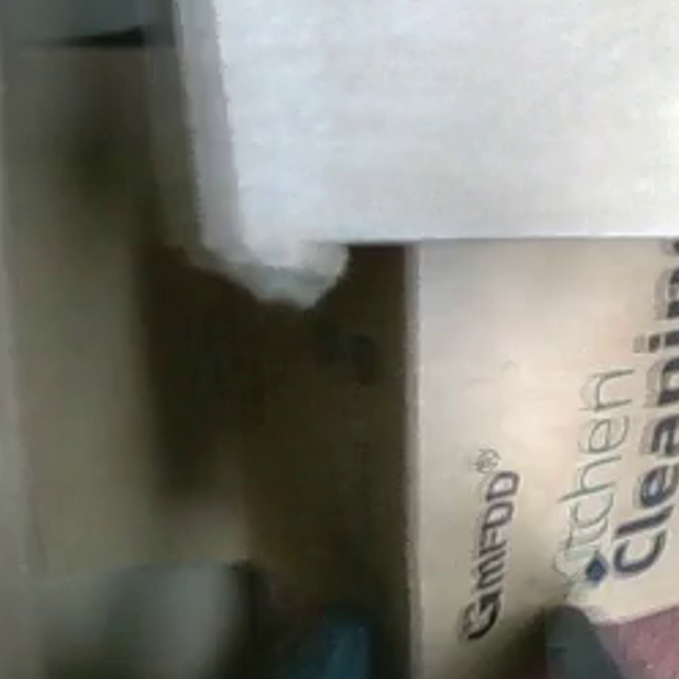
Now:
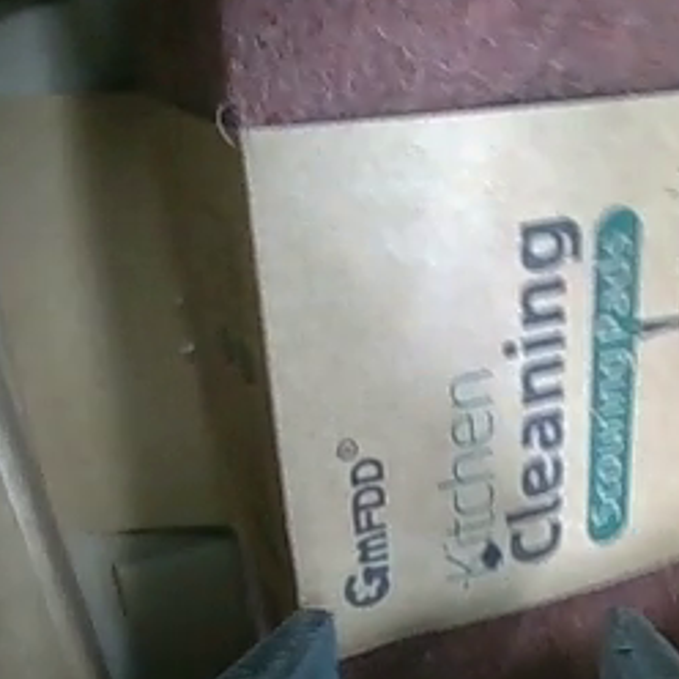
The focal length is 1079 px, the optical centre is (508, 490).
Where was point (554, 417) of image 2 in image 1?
moved
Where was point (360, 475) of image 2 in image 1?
moved
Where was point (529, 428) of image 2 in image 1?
moved
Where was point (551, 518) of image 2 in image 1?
moved
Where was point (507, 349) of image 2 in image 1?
moved
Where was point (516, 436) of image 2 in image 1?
moved
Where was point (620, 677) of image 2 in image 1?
on the gripper
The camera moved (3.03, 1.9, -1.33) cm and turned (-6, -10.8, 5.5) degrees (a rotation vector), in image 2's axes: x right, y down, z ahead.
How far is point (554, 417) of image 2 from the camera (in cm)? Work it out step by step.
In image 1: it moved, so can't triangulate
Depth ≈ 15.5 cm
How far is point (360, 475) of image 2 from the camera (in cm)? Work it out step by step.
In image 1: it moved, so can't triangulate
Depth ≈ 14.3 cm
